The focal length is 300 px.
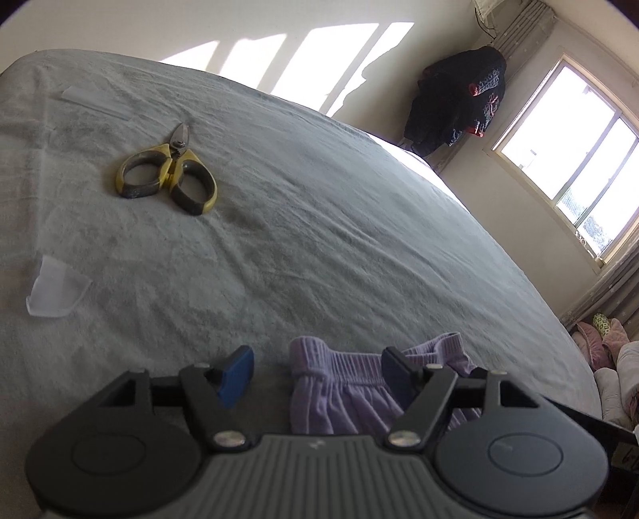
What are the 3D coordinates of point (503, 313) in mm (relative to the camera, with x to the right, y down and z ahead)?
(374, 63, 516)

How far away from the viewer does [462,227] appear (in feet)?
2.948

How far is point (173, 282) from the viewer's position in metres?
0.168

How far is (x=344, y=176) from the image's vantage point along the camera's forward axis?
0.502 metres

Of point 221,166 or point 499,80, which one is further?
point 499,80

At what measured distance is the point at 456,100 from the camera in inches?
67.99

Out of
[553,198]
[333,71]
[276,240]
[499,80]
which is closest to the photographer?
[276,240]

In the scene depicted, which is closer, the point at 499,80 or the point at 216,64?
the point at 216,64

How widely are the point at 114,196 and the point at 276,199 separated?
0.168 metres

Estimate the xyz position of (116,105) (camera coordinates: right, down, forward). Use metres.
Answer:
(-0.251, -0.220, 0.260)

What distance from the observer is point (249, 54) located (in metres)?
1.050

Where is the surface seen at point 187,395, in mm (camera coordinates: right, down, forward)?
(-38, 33, 78)

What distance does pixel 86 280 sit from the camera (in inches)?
5.06

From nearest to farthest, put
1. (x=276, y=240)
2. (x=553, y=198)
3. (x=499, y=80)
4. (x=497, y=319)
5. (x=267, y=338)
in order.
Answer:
(x=267, y=338) < (x=276, y=240) < (x=497, y=319) < (x=499, y=80) < (x=553, y=198)

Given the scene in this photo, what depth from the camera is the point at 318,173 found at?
17.48 inches

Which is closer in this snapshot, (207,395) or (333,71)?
(207,395)

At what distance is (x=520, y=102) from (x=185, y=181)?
273.1cm

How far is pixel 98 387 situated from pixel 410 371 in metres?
0.137

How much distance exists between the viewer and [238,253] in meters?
0.222

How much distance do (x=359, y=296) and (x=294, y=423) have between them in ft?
0.494

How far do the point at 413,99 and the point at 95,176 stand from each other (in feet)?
7.919

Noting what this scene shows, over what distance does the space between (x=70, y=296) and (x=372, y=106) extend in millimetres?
2173

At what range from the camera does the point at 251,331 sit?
0.582 ft
